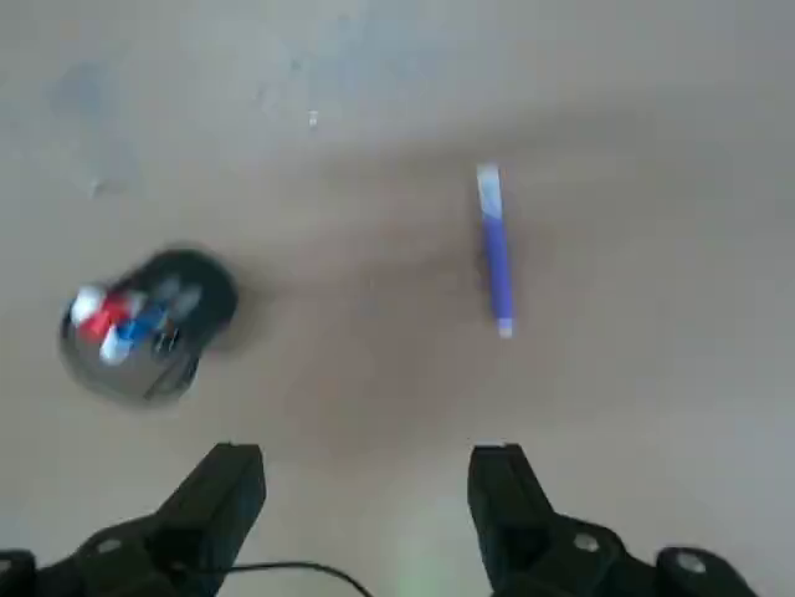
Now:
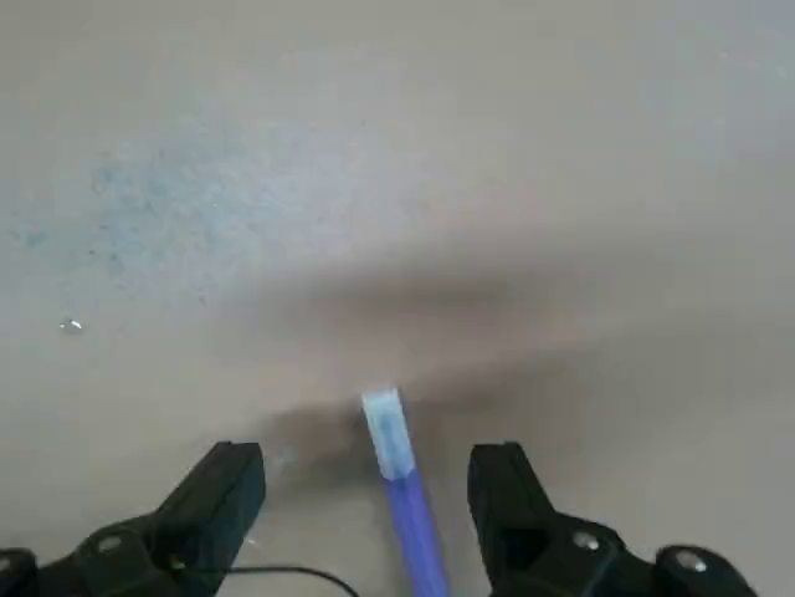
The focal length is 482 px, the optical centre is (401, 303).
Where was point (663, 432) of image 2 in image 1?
[648, 203]
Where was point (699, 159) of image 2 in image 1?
[705, 30]
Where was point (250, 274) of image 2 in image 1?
[424, 89]
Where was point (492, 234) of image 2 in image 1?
[568, 73]
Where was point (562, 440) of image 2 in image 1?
[588, 203]
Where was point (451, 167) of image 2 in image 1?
[551, 27]
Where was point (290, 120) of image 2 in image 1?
out of view
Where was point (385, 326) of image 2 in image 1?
[498, 126]
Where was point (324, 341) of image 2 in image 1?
[462, 133]
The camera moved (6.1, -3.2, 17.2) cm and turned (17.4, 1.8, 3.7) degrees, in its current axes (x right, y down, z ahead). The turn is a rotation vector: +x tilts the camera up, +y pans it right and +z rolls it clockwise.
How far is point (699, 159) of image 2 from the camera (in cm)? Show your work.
Match in image 1: (705, 30)
Lens distortion: small
Corrected for the turn = (705, 30) rotated by (-17.4, -1.8, -3.7) degrees = (640, 187)
Disparity in x = 640 - 699 = -59 px
Pixels from centre = 640 - 401 = 239 px
Depth = (focal length × move right - pixels from centre × move ahead) / disparity = (482 × 6.1 - 239 × 17.2) / (-59) = (2940.2 - 4110.8) / (-59) = -1170.6 / (-59) = 19.8 cm
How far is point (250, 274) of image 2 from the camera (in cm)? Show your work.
Match in image 1: (424, 89)
Lens distortion: small
Corrected for the turn = (424, 89) rotated by (-17.4, -1.8, -3.7) degrees = (399, 247)
Disparity in x = 399 - 250 = 149 px
Pixels from centre = 399 - 401 = -2 px
Depth = (focal length × move right - pixels from centre × move ahead) / disparity = (482 × 6.1 - (-2) × 17.2) / 149 = (2940.2 - (-34.4)) / 149 = 2974.6 / 149 = 20.0 cm
